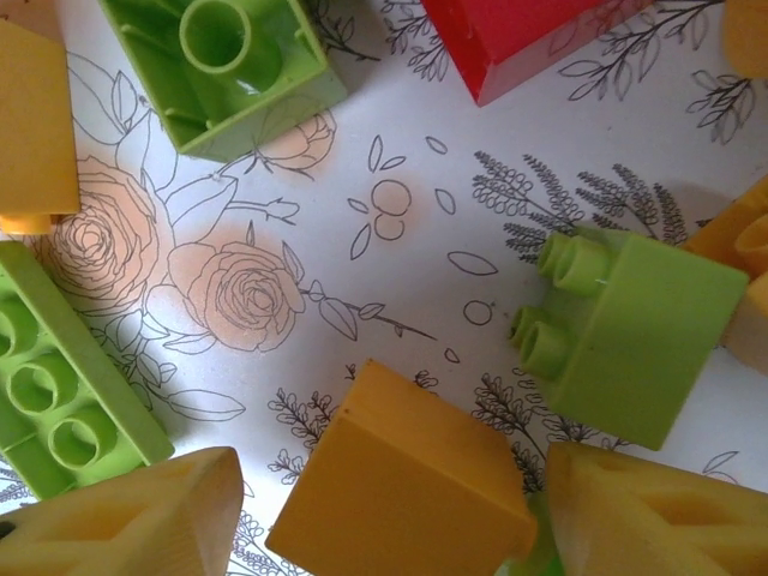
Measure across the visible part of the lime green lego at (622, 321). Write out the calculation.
Real span ≈ 3.1 cm
Opposite edges: (581, 421), (656, 240)
Span in the image = √((656 − 581)² + (421 − 240)²) = 196 px
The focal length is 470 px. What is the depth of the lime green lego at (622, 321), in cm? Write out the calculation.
Depth = focal length × real span / span in the image = 470 × 3.1 / 196 = 7.4 cm
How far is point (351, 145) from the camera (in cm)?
10.4
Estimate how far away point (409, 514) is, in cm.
8.2
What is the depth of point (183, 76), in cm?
9.3
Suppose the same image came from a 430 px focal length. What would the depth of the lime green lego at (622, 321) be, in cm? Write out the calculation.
Depth = focal length × real span / span in the image = 430 × 3.1 / 196 = 6.8 cm
